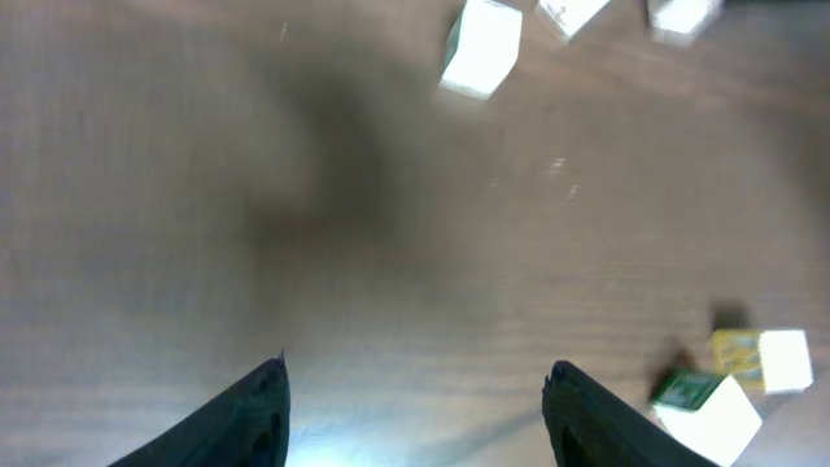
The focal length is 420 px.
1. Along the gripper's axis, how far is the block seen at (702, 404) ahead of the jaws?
About 0.08 m.
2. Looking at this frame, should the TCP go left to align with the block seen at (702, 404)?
No.
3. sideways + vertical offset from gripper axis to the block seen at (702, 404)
Right: 0.14 m and down: 0.09 m.
